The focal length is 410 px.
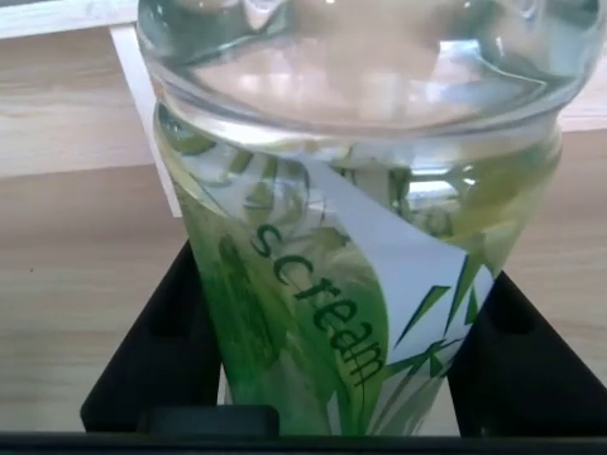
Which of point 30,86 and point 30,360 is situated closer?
point 30,360

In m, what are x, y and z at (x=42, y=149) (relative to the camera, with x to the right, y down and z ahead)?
(-0.253, -0.075, 0.391)

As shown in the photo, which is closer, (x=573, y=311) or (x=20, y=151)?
(x=573, y=311)

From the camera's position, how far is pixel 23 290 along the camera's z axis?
0.307 metres

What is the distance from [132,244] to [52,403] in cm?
13.8

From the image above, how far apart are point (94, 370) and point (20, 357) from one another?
5.6cm

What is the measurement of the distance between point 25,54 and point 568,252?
1.446 feet

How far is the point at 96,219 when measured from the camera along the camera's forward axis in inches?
14.44

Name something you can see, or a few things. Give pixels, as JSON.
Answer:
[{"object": "bottle", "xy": [362, 253]}]

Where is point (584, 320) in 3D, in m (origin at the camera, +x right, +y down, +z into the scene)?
(0.162, 0.054, 0.238)

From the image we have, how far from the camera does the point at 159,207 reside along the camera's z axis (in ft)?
1.222

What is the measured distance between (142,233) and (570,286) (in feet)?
1.044

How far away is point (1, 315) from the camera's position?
287mm

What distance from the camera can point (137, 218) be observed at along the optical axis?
36.3 cm

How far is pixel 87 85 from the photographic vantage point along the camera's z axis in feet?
1.125

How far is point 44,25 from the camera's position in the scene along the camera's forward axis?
0.979 ft

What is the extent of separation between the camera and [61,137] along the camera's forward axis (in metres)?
0.380
